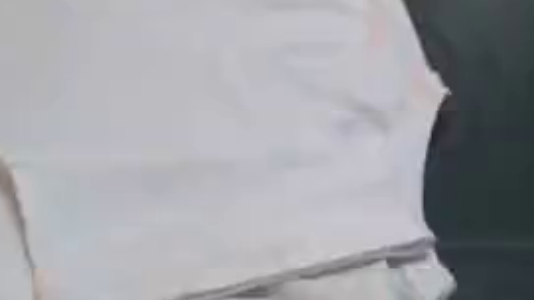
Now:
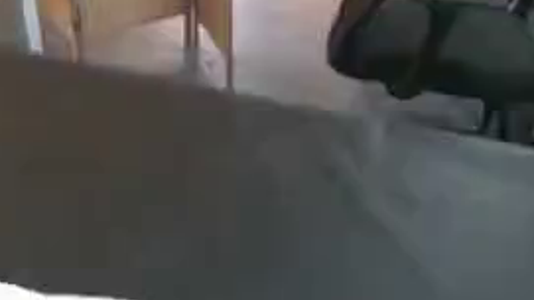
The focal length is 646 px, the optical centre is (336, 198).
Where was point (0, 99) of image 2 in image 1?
out of view
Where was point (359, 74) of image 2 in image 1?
out of view
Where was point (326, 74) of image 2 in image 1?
out of view
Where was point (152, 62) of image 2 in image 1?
out of view
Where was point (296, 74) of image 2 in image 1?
out of view
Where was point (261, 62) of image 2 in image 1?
out of view
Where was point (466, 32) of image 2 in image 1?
out of view
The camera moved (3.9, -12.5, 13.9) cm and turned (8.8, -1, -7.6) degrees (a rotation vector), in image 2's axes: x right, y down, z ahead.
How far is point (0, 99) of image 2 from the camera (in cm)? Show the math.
Match in image 1: out of view, so can't triangulate
Estimated depth ≈ 52.5 cm
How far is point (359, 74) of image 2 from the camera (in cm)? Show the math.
Match in image 1: out of view, so can't triangulate
Estimated depth ≈ 159.4 cm
